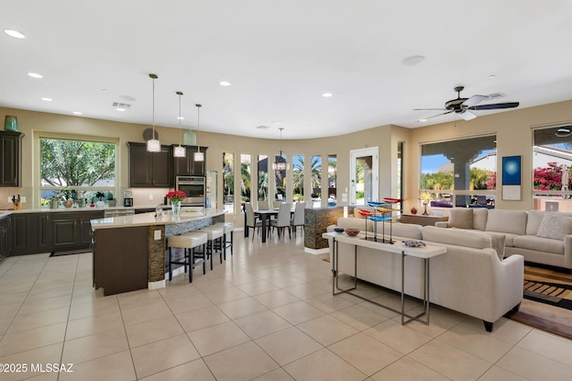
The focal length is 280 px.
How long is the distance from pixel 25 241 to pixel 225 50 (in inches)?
224

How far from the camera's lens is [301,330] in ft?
9.05

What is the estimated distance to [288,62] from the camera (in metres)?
3.82

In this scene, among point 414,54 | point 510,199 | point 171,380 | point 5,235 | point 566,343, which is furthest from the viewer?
point 510,199

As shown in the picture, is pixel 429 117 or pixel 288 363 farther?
pixel 429 117

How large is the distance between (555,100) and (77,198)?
33.9ft

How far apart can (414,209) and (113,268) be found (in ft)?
22.5

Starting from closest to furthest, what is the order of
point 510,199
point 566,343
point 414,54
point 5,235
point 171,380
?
point 171,380
point 566,343
point 414,54
point 5,235
point 510,199

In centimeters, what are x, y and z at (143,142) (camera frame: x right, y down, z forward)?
(-356, -119, 714)

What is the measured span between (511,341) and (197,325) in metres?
2.93

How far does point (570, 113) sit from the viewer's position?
5.44m

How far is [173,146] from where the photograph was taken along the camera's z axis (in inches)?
290

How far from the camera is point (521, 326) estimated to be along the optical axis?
9.20ft

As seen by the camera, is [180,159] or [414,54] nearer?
[414,54]

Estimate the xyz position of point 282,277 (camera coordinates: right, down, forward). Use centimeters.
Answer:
(-5, 134, 436)

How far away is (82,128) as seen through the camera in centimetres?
663

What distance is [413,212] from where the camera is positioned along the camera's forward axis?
24.7ft

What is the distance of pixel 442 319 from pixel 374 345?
3.28 ft

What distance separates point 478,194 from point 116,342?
7667 mm

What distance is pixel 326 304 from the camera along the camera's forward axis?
3368mm

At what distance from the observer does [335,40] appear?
325 centimetres

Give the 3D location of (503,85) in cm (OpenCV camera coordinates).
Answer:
(358, -172, 465)

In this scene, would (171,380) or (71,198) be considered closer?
(171,380)
